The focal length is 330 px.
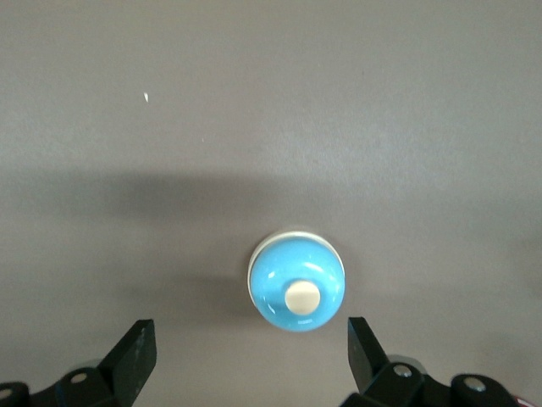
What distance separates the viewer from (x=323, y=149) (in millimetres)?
216

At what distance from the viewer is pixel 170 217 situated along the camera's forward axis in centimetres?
21.9

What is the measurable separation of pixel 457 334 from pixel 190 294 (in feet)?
0.618

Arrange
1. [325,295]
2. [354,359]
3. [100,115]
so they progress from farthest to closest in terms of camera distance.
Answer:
1. [100,115]
2. [325,295]
3. [354,359]

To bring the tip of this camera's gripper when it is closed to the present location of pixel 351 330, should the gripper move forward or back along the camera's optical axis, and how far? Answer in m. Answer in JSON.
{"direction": "back", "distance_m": 0.024}

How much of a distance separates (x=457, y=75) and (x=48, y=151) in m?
0.273

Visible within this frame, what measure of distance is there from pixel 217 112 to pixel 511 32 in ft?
0.648

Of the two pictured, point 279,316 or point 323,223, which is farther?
point 323,223

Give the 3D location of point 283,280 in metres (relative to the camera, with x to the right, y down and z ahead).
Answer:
(0.006, 0.043, 0.188)

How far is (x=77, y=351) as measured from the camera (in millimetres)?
226

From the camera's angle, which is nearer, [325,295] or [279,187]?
[325,295]

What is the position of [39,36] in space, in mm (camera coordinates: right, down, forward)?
(-149, -108, 208)

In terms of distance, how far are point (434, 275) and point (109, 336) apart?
0.228 metres

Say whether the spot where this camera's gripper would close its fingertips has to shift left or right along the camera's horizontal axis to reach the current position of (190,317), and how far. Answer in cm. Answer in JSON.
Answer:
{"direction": "left", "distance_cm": 4.6}

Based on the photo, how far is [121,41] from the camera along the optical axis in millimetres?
208

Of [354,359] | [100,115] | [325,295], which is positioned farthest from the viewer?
[100,115]

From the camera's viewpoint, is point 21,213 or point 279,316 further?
point 21,213

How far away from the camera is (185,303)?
0.734ft

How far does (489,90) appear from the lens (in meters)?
0.213

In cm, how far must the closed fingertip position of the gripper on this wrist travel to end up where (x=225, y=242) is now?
7.0

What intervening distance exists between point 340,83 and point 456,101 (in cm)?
7.8

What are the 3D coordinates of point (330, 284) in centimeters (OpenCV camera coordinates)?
(3.4, 4.6, 19.1)

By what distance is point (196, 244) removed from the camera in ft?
0.723

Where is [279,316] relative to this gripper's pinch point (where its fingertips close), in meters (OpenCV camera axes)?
(0.015, 0.006, 0.028)

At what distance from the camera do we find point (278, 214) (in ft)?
0.720

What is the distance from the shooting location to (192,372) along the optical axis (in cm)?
22.8

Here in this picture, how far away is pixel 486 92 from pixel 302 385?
0.769 feet
